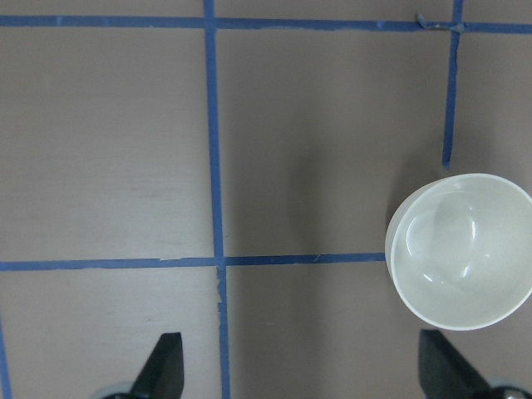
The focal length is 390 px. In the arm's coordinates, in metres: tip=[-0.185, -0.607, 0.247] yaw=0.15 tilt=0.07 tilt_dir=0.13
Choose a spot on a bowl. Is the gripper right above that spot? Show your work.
Bowl: at (459, 236)
Going straight down, the gripper lands at: (265, 228)
Gap right in the picture ≈ 0.211 m
Gap up in the picture ≈ -0.016 m
Picture right, in the arm's axes = (cos(yaw), sin(yaw)) = (cos(0.15), sin(0.15)) = (0.989, 0.149)
Picture up, in the arm's axes = (-sin(yaw), cos(yaw)) = (-0.149, 0.989)
Move = gap right × picture right + gap up × picture up = 0.211 × (0.989, 0.149) + (-0.016) × (-0.149, 0.989) = (0.211, 0.016) m
Goal = tip + move = (-0.185, -0.607) + (0.211, 0.016) = (0.026, -0.591) m
Length of the move = √(0.211² + 0.016²) = 0.212 m
Lined up (within 0.02 m)? 0.212 ≥ 0.02, so no
